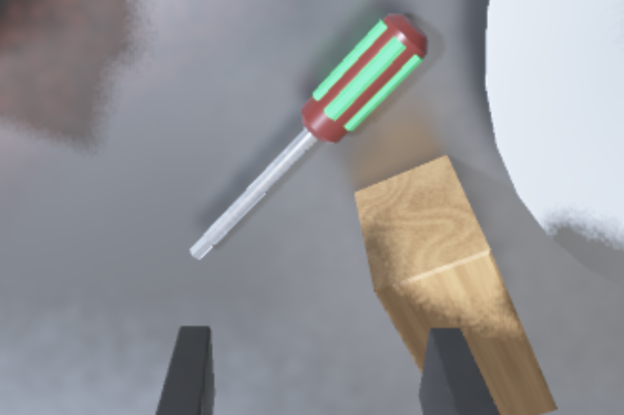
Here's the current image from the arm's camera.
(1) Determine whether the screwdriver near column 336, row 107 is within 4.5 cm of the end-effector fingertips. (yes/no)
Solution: no
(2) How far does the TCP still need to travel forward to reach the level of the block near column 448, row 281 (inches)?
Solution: roughly 2.1 in
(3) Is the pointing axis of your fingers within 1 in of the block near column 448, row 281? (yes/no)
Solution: no
